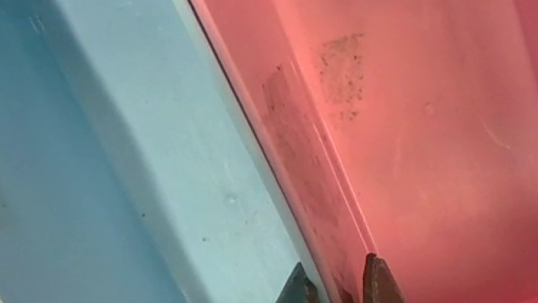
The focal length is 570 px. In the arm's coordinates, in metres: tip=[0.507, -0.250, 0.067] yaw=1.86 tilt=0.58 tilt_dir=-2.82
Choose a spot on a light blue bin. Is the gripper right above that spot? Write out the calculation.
Light blue bin: pixel (30, 142)
Spot straight below the gripper: (346, 271)
Gap right in the image ≈ -0.086 m
Gap up in the image ≈ 0.032 m
Image right, in the arm's axes = (cos(yaw), sin(yaw)) = (cos(1.86), sin(1.86)) = (-0.285, 0.958)
Image up, in the arm's axes = (-sin(yaw), cos(yaw)) = (-0.958, -0.285)
Move = gap right × image right + gap up × image up = -0.086 × (-0.285, 0.958) + 0.032 × (-0.958, -0.285) = (-0.006, -0.092) m
Goal = tip + move = (0.507, -0.250) + (-0.006, -0.092) = (0.501, -0.342) m
Distance to move = √((-0.006)² + (-0.092)²) = 0.092 m
Lined up (within 0.02 m)? 0.092 ≥ 0.02, so no
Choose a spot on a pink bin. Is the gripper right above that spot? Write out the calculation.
Pink bin: pixel (459, 71)
Spot straight below the gripper: (346, 271)
Gap right in the image ≈ 0.033 m
Gap up in the image ≈ 0.049 m
Image right, in the arm's axes = (cos(yaw), sin(yaw)) = (cos(1.86), sin(1.86)) = (-0.285, 0.958)
Image up, in the arm's axes = (-sin(yaw), cos(yaw)) = (-0.958, -0.285)
Move = gap right × image right + gap up × image up = 0.033 × (-0.285, 0.958) + 0.049 × (-0.958, -0.285) = (-0.056, 0.018) m
Goal = tip + move = (0.507, -0.250) + (-0.056, 0.018) = (0.451, -0.232) m
Distance to move = √((-0.056)² + 0.018²) = 0.059 m
Lined up (within 0.02 m)? 0.059 ≥ 0.02, so no
